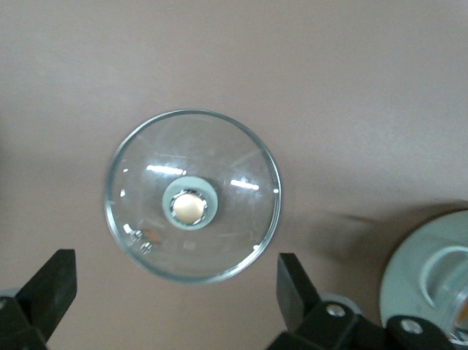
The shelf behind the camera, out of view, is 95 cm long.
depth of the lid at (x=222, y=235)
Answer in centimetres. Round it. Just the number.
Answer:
47
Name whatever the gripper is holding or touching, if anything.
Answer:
Nothing that can be seen
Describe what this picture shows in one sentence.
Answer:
A round clear glass lid with a pale knob lies on a plain beige surface, with a pale green rounded object partly in view at the right and black gripper fingers along the bottom edge.
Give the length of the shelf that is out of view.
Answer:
The shelf is 95 cm long.
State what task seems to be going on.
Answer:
The gripper may be about to pick up the glass lid, though the photo alone doesn't confirm it.
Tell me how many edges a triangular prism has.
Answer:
Nine edges
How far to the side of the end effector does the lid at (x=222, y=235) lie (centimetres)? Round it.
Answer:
right: 4
